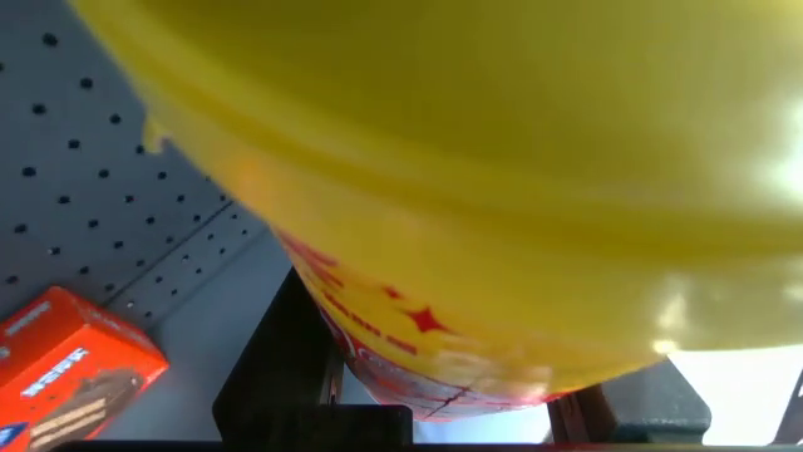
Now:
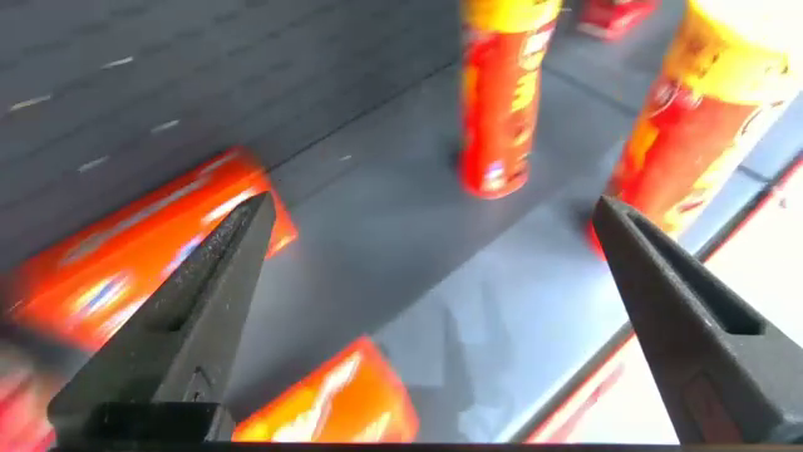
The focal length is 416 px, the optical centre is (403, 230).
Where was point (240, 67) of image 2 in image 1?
[32, 189]
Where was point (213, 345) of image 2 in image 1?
on the gripper
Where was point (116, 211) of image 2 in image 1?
out of view
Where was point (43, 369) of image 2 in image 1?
out of view
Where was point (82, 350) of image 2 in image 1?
out of view
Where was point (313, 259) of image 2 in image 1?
[195, 391]
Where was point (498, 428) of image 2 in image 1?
out of view
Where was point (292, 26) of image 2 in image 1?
[107, 123]
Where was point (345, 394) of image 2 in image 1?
out of view
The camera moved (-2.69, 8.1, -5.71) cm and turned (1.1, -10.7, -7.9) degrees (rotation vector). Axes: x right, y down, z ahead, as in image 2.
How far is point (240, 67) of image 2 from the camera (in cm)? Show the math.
In image 1: (32, 189)
Lens distortion: small
Corrected for the turn = (32, 189) rotated by (-1.1, 10.7, 7.9) degrees = (160, 163)
Parallax in y = 163 - 67 = 96 px
Pixels from centre = 163 - 230 = -67 px
Depth = (focal length * move down - pixels from centre * move ahead) / parallax = (416 * 8.1 - (-67) * (-5.71)) / 96 = (3369.6 - 382.57) / 96 = 2987.03 / 96 = 31.1 cm
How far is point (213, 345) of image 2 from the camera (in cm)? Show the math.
In image 1: it moves with the camera, so can't triangulate
Depth by eye ≈ 8.3 cm
